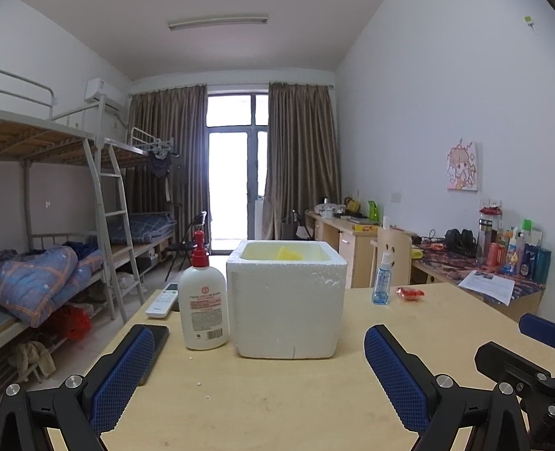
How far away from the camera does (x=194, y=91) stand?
3.508m

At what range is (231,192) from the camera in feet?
12.922

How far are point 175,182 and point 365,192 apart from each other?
2.547m

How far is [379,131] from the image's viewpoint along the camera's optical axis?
2.453 m

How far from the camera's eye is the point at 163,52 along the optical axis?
279.5 cm

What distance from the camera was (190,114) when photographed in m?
3.542

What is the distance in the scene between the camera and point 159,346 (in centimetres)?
36.1

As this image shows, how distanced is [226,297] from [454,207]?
162.4cm

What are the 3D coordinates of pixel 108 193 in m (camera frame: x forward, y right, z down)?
(3.152, -2.455, -0.539)

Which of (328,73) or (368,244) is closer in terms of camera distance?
(368,244)

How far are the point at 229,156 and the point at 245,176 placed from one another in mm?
406

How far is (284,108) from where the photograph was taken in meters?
3.664

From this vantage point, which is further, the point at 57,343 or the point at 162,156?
the point at 162,156

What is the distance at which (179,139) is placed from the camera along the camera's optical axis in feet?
11.685

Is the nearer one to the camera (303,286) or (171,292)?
(303,286)

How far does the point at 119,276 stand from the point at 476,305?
2.553m

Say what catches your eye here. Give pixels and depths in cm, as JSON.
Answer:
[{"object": "white lotion bottle", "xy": [203, 300], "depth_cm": 37.2}, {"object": "red packet", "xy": [410, 292], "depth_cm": 59.3}, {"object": "wooden table", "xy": [257, 420], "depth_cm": 23.9}, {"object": "small blue spray bottle", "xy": [382, 279], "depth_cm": 58.0}, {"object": "white foam box", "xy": [284, 300], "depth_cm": 35.5}]

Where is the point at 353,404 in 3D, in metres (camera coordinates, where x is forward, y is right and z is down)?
(0.264, 0.105, 0.230)
